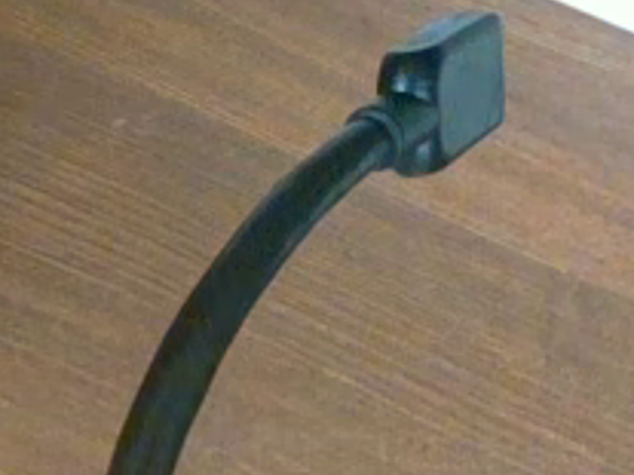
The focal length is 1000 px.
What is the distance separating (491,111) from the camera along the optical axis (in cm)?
13.3

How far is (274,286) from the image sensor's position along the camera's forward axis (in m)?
0.508

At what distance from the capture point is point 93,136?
510mm

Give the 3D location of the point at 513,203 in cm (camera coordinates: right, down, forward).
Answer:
(9.9, -1.6, 55.5)

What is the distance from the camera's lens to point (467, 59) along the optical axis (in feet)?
0.416

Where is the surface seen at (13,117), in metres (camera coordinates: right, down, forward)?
(-0.156, -0.062, 0.502)

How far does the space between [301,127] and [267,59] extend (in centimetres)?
4.2

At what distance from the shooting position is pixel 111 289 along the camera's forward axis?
0.486m

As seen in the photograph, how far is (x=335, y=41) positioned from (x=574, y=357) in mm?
207

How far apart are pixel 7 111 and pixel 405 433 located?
0.849 ft

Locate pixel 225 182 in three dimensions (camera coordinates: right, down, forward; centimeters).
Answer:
(-4.9, -2.8, 51.9)

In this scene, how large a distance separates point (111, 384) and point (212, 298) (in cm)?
39.1

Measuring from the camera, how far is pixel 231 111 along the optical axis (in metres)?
0.533

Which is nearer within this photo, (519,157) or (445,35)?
(445,35)

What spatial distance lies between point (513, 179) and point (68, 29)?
0.248 metres

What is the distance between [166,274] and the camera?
496mm

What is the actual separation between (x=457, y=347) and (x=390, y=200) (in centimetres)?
8.3

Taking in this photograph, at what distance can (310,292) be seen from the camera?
512mm

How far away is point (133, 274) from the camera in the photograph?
0.491 m
